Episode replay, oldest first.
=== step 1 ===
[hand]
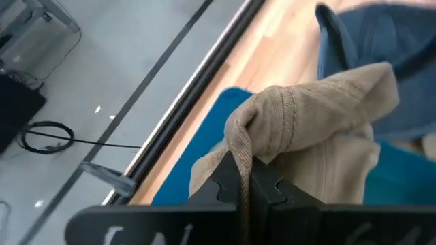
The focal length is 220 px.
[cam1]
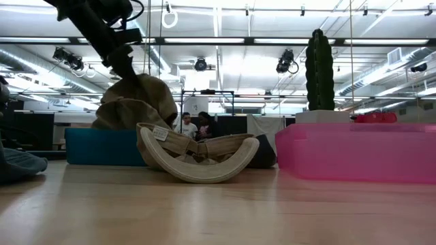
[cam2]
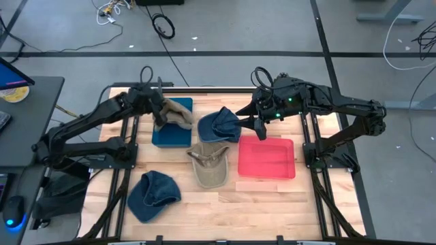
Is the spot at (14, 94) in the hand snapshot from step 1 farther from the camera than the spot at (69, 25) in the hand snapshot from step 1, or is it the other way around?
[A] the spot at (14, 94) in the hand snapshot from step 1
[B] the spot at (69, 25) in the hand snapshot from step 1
[B] the spot at (69, 25) in the hand snapshot from step 1
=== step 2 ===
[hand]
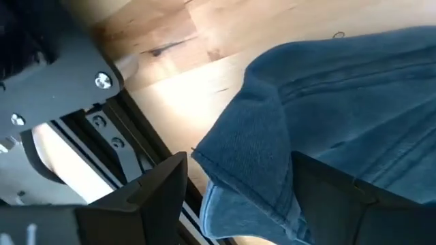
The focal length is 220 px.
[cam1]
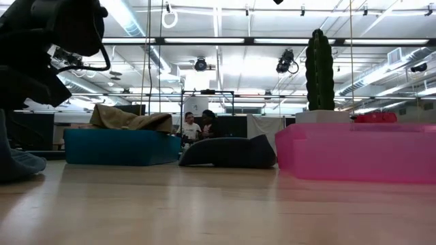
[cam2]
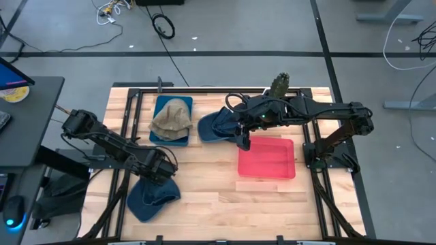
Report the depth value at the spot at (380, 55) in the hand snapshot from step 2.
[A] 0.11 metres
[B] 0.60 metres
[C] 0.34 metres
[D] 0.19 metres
[A] 0.11 metres
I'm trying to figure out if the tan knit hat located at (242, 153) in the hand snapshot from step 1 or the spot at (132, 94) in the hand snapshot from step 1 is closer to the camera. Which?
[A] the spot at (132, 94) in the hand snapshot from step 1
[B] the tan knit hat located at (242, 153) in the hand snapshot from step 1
[B] the tan knit hat located at (242, 153) in the hand snapshot from step 1
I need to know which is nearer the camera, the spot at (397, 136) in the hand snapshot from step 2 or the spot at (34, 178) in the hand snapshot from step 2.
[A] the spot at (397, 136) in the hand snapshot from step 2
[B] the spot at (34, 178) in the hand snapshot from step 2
[A] the spot at (397, 136) in the hand snapshot from step 2
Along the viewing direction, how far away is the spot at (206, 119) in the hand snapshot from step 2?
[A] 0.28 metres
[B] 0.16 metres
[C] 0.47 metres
[B] 0.16 metres
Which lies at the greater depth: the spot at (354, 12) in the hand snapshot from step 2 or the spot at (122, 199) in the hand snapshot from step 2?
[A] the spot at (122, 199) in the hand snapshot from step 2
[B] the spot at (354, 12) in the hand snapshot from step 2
[B] the spot at (354, 12) in the hand snapshot from step 2
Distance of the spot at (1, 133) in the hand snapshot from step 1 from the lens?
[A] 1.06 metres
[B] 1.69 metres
[B] 1.69 metres
